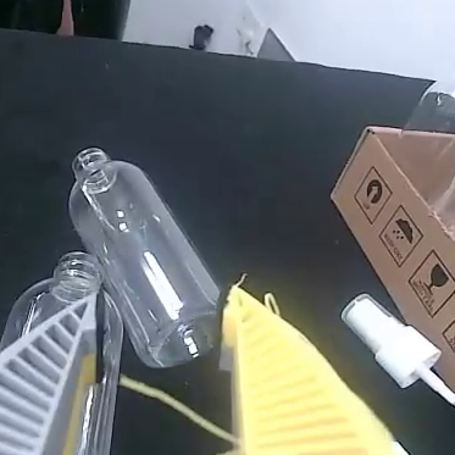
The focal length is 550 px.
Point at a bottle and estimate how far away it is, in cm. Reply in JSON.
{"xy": [161, 286], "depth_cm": 21.4}
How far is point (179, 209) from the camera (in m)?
0.299
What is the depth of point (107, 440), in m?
0.197
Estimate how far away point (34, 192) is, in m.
0.283
